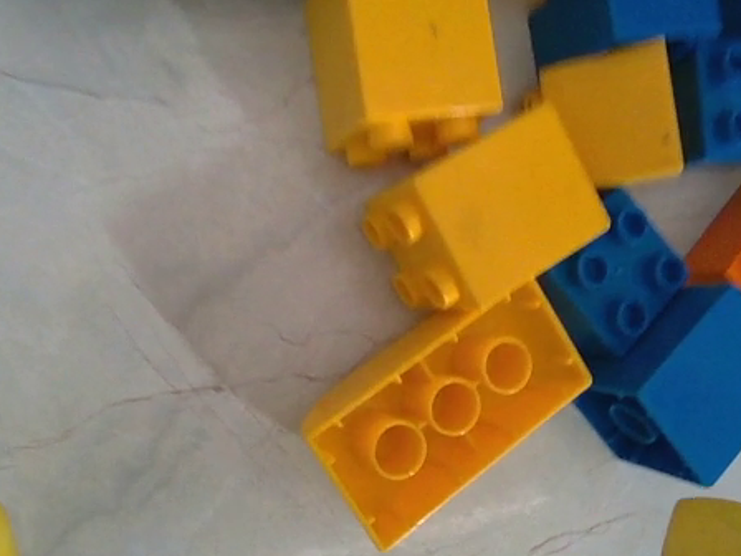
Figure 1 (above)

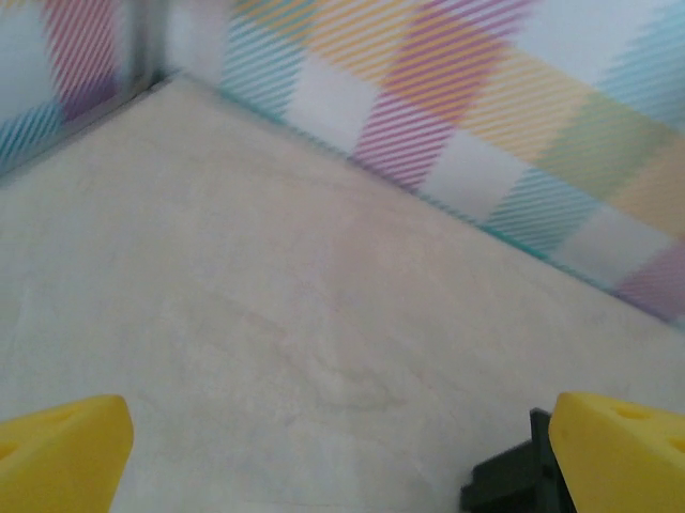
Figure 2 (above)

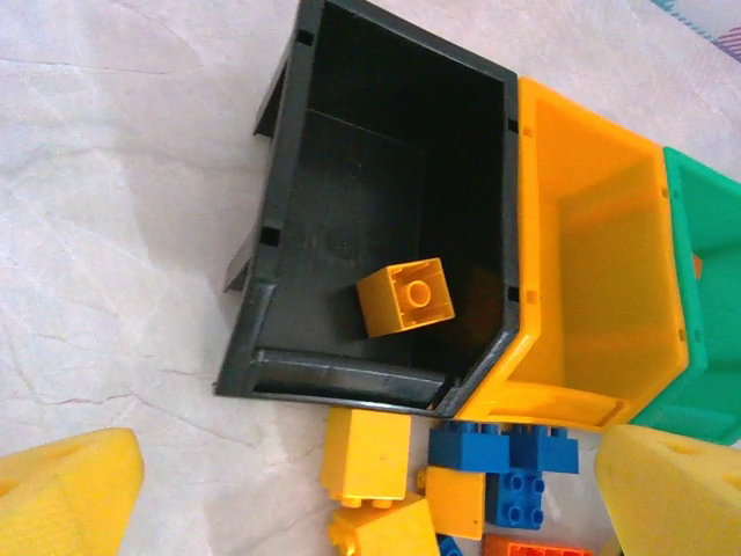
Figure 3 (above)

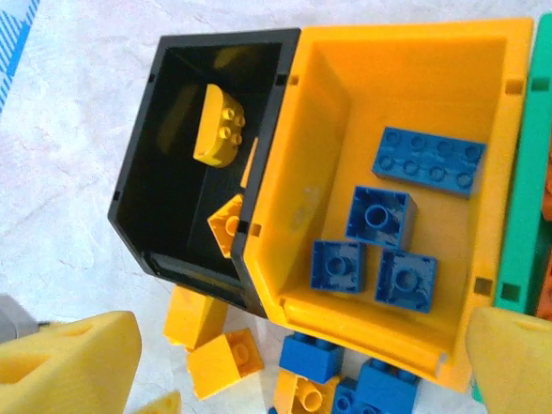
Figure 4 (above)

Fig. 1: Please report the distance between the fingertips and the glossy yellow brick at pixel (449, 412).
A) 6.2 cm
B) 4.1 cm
A)
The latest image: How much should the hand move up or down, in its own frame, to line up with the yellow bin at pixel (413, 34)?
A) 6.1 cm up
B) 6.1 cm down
A)
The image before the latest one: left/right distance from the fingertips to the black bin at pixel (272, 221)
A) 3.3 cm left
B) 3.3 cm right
A)
